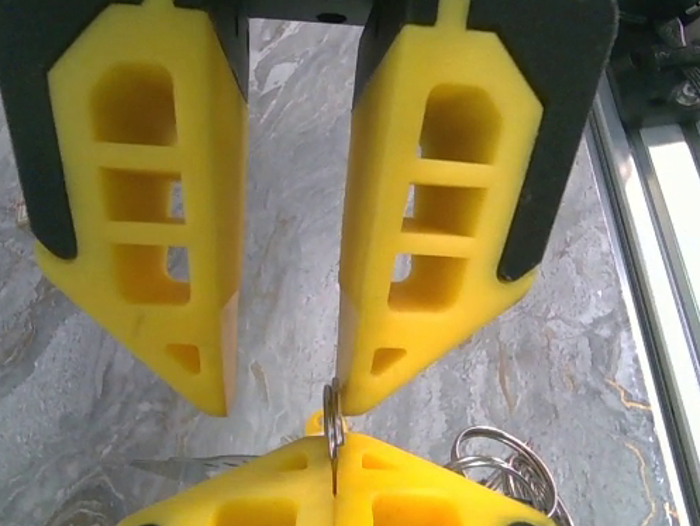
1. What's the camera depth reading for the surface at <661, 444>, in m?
Approx. 0.255 m
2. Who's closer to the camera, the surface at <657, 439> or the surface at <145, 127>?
The surface at <145, 127>
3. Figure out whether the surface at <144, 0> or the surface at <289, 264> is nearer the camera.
The surface at <144, 0>
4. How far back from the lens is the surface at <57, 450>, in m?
Approx. 0.314 m
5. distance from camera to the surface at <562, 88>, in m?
Approx. 0.070 m
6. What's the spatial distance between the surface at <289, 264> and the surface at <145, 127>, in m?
Approx. 0.266 m
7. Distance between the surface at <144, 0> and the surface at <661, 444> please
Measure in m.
Approx. 0.278 m
